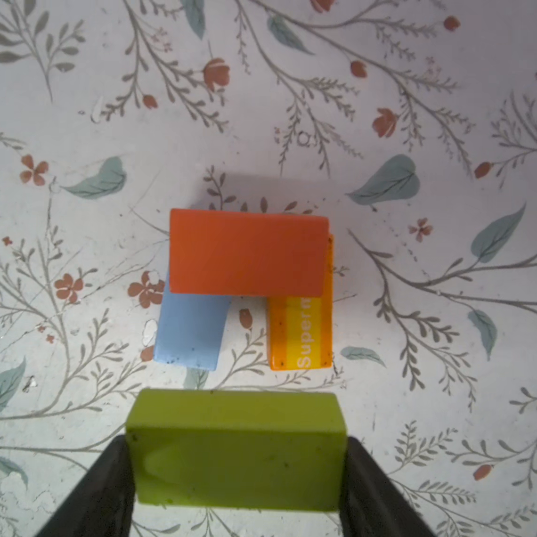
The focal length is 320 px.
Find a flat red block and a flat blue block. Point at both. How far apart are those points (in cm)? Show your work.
Flat red block: pixel (248, 251), depth ≈ 11.8 cm
Flat blue block: pixel (192, 332), depth ≈ 13.7 cm
Difference across the image ≈ 3.9 cm
Depth difference = 13.7 - 11.8 = 1.9 cm
Distance = √(difference across the image² + depth difference²) = √(3.9² + 1.9²) = 4.3 cm
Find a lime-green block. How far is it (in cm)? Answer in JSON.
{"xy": [235, 465], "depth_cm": 8.6}
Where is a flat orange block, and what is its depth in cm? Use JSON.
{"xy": [302, 332], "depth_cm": 14.1}
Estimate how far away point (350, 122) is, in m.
0.142
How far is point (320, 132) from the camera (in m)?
0.142
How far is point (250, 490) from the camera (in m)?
0.089
